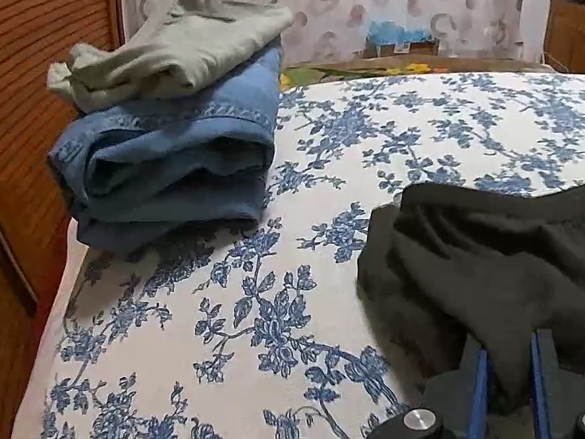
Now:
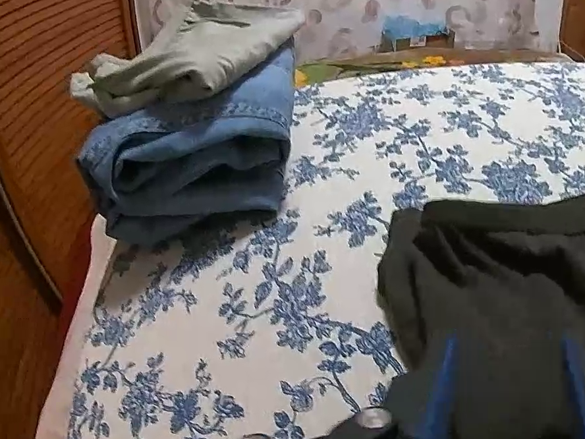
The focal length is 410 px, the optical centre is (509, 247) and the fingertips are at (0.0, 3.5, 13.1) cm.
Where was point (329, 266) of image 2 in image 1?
[313, 283]
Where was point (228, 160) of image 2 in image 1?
[208, 164]
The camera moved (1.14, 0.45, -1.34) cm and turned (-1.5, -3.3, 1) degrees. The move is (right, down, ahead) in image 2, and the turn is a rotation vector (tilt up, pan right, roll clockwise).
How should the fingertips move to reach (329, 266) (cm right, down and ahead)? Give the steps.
Same point in image 1: (313, 283)
Lens distortion: too large to triangulate
Depth by eye ≈ 21.5 cm
Right of the camera ≈ -10.2 cm
Down from the camera ≈ 1.1 cm
From the fingertips = (right, down, depth) - fingertips = (-10.2, 1.1, 21.5) - (0.0, 3.5, 13.1) = (-10.2, -2.4, 8.4) cm
Between the fingers? no
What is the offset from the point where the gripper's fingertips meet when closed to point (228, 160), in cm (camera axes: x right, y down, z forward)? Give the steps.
Same point in image 1: (208, 164)
Lens distortion: too large to triangulate
Depth by eye ≈ 20.1 cm
Right of the camera ≈ -16.9 cm
Down from the camera ≈ -5.3 cm
From the fingertips = (right, down, depth) - fingertips = (-16.9, -5.3, 20.1) - (0.0, 3.5, 13.1) = (-16.9, -8.8, 7.0) cm
Between the fingers? no
